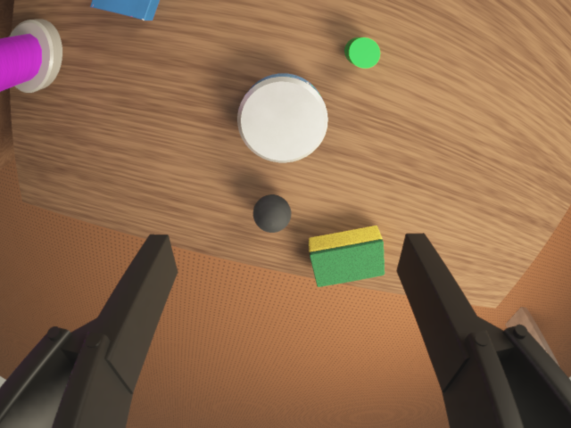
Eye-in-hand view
Looking through the camera, the sponge seen at (x=347, y=256) is about 36.6 centimetres away.
Looking through the camera, point (x=230, y=10) is about 25.3 centimetres away.
Looking through the camera, the ball seen at (x=271, y=213) is about 32.9 centimetres away.
Looking through the camera, the can seen at (x=282, y=118) is about 27.9 centimetres away.
Looking through the camera, the cylinder seen at (x=362, y=52) is about 25.1 centimetres away.
Looking through the camera, point (x=303, y=199) is about 36.5 centimetres away.
Looking through the camera, point (x=163, y=340) is about 173.1 centimetres away.
The estimated depth of point (x=186, y=290) from the camera is 147.2 centimetres.
